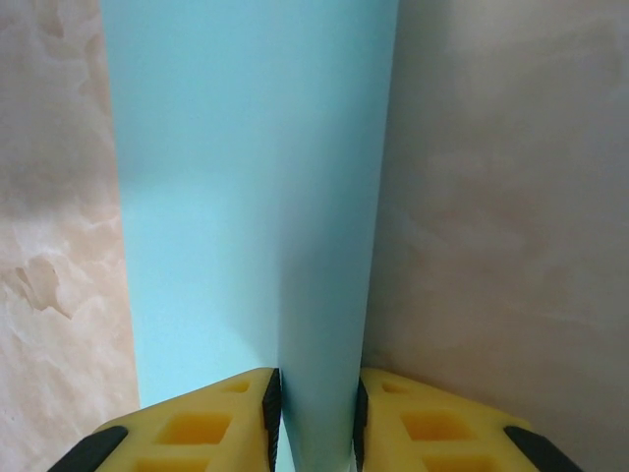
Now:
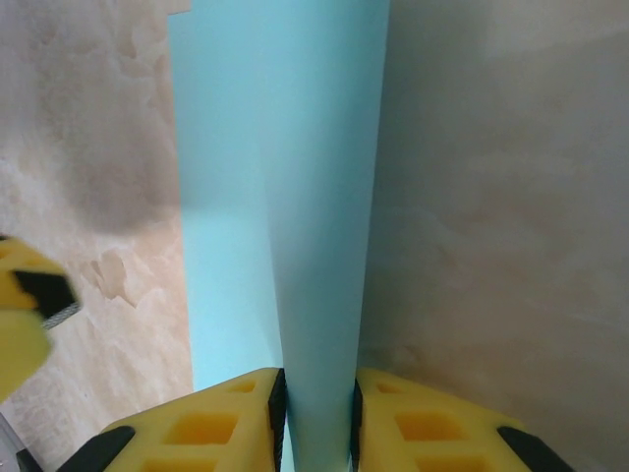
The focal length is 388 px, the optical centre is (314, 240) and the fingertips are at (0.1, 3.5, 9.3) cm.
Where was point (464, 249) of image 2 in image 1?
[436, 248]
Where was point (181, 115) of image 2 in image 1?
[119, 104]
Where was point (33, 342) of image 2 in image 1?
out of view
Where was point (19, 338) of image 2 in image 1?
out of view
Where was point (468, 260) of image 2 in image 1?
[440, 259]
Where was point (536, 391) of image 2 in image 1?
[510, 393]
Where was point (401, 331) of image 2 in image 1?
[373, 335]
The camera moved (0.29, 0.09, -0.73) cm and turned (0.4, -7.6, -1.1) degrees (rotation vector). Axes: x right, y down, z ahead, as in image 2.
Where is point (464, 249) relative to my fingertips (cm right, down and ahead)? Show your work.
Match in image 1: (436, 248)
Lens distortion: small
Corrected for the turn = (436, 248) rotated by (-0.4, 7.6, 1.1) degrees = (495, 254)
Disparity in x = 495 − 464 = 31 px
Pixels from centre = 495 − 314 = 181 px
Depth = (focal length × move right − pixels from centre × move ahead) / disparity = (388 × 0.29 − 181 × (-0.73)) / 31 = (112.52 − (-132.13)) / 31 = 244.65 / 31 = 7.9 cm
Right of the camera = (x − centre x) × depth / focal length = (464 − 314) × 7.9 / 388 = 3.1 cm
Down from the camera = (y − centre y) × depth / focal length = (249 − 240) × 7.9 / 388 = 0.2 cm
From the fingertips = (right, down, depth) − fingertips = (3.1, 0.2, 7.9) − (0.1, 3.5, 9.3) = (3.0, -3.3, -1.4) cm
Between the fingers? no
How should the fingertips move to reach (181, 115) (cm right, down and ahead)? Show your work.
Match in image 1: (119, 104)
Lens distortion: small
Corrected for the turn = (119, 104) rotated by (-0.4, 7.6, 1.1) degrees = (183, 111)
Disparity in y = 111 − 115 = -4 px, too small to triangulate
Depth ≈ 13.0 cm
Right of the camera = (x − centre x) × depth / focal length = (181 − 314) × 13.0 / 388 = -4.5 cm
Down from the camera = (y − centre y) × depth / focal length = (115 − 240) × 13.0 / 388 = -4.2 cm
From the fingertips = (right, down, depth) − fingertips = (-4.5, -4.2, 13.0) − (0.1, 3.5, 9.3) = (-4.6, -7.7, 3.7) cm
Between the fingers? no
